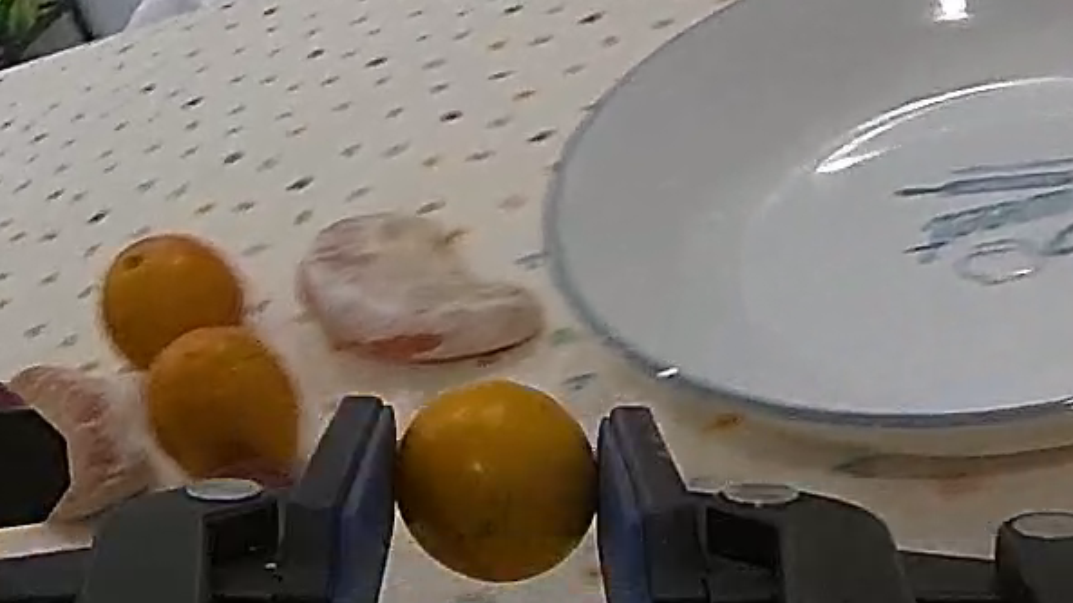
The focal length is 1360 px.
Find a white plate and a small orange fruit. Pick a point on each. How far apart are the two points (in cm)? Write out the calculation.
White plate: at (1014, 183), depth ≈ 31.2 cm
Small orange fruit: at (160, 290), depth ≈ 35.6 cm
Difference across the image ≈ 21.8 cm
Depth difference = 35.6 - 31.2 = 4.4 cm
Straight-line distance = √(difference across the image² + depth difference²) = √(21.8² + 4.4²) = 22.2 cm
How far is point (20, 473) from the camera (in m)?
0.19
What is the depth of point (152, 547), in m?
0.09
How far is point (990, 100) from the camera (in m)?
0.34
